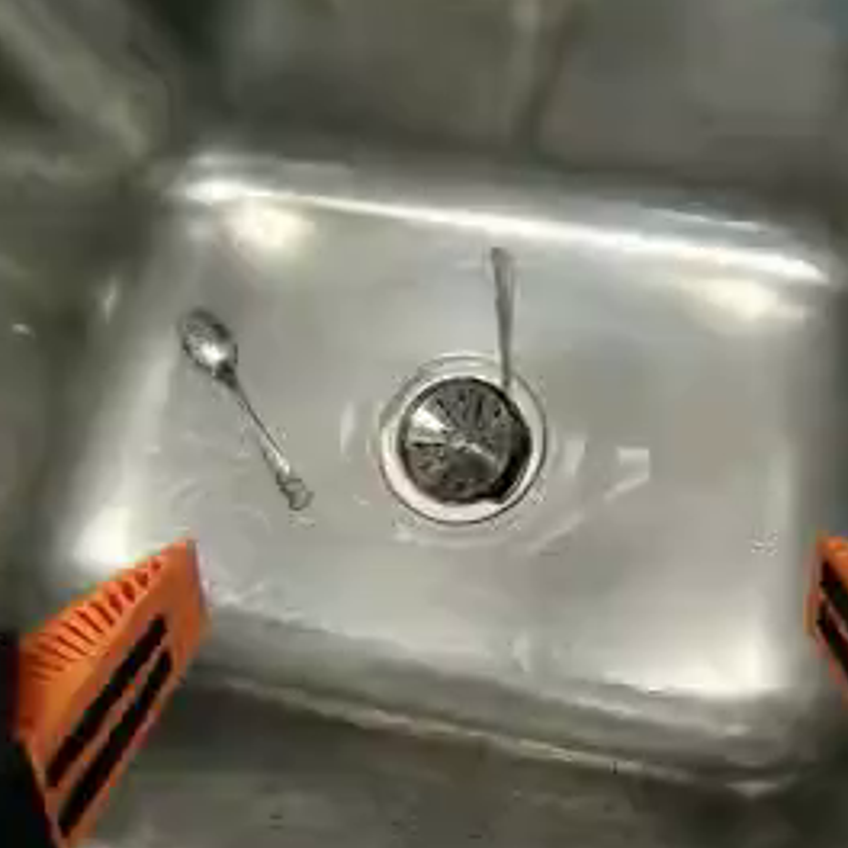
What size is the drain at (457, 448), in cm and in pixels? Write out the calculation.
Actual size ≈ 10.6 cm
Edge pixels: (424, 515), (495, 374)
Size in the image = sqrt((495 - 424)^2 + (515 - 374)^2) = 158 px
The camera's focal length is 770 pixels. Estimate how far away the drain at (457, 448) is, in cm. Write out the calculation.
Depth = focal length * actual size / size in the image = 770 * 10.6 / 158 = 51.7 cm
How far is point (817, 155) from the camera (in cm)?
44.6
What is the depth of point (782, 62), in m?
0.40
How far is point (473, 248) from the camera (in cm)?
54.4
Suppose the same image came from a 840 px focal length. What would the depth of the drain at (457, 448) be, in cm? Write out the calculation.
Depth = focal length * actual size / size in the image = 840 * 10.6 / 158 = 56.4 cm
